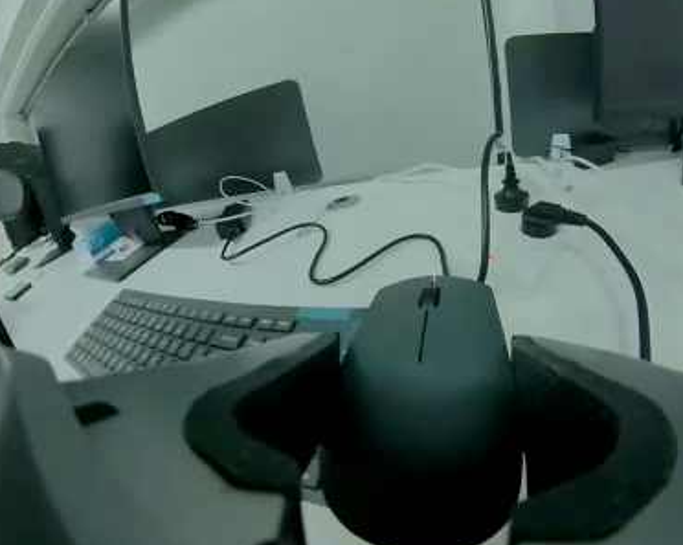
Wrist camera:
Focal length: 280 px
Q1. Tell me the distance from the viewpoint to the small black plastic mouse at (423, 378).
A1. 81 millimetres.

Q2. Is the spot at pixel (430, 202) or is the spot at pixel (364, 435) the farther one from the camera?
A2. The spot at pixel (430, 202).

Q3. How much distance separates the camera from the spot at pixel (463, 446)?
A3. 69 millimetres.

